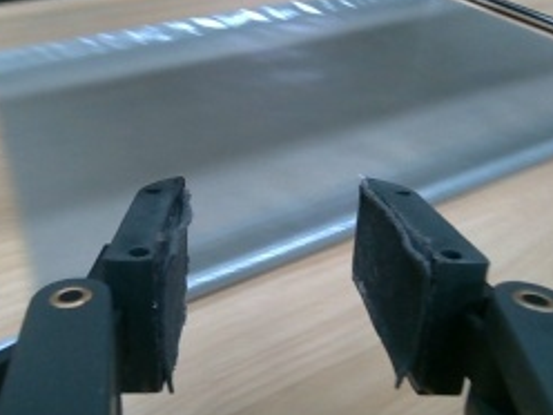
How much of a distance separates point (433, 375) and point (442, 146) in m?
0.231

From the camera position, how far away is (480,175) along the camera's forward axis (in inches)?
10.72

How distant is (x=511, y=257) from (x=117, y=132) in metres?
0.217

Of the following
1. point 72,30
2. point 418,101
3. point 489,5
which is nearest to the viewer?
point 418,101

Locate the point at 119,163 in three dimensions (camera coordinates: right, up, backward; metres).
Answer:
(-0.086, 0.024, -0.258)

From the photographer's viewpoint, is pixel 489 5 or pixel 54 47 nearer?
pixel 54 47

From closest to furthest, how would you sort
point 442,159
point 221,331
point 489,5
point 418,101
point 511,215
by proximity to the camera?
point 221,331 → point 511,215 → point 442,159 → point 418,101 → point 489,5

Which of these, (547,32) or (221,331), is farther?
(547,32)

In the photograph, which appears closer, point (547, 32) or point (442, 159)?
point (442, 159)

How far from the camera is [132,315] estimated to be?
0.075m

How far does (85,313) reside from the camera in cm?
6.4

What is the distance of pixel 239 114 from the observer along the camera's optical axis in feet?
0.997

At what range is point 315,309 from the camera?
0.648 ft

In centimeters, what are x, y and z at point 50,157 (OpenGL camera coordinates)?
(-12.6, 2.8, -25.8)

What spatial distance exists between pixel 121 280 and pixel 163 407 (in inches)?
4.17

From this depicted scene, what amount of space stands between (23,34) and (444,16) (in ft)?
1.235

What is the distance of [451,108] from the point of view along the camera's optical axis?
12.84 inches

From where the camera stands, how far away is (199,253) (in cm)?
21.4

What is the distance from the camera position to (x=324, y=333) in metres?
0.189

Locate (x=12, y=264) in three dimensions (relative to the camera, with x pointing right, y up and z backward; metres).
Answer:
(-0.115, -0.025, -0.200)

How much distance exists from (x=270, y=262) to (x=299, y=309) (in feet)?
0.087

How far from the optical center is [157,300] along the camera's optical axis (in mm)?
76

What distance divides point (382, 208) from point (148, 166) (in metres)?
0.189
